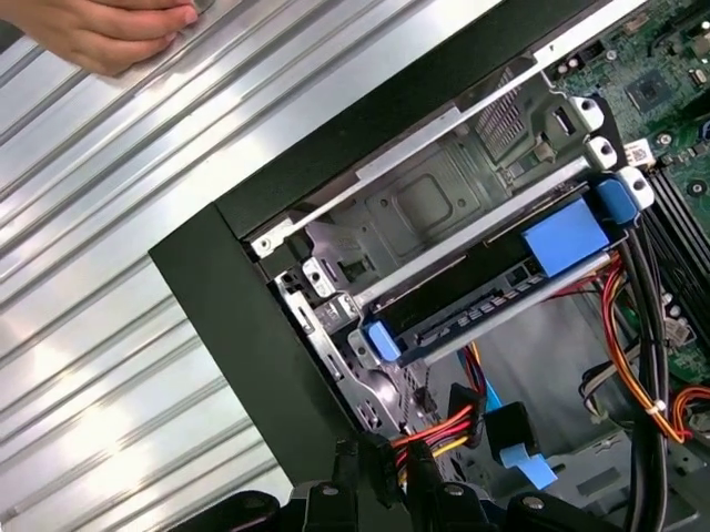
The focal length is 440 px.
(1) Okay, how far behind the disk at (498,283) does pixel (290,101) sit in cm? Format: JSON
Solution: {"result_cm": 16.2}
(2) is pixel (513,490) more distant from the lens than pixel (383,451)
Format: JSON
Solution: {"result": true}
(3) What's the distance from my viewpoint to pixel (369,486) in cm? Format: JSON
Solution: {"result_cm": 16.6}
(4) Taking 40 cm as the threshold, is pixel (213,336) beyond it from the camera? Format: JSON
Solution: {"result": false}
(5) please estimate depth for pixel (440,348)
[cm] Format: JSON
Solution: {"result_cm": 19.0}
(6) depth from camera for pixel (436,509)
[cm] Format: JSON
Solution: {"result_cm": 9.9}
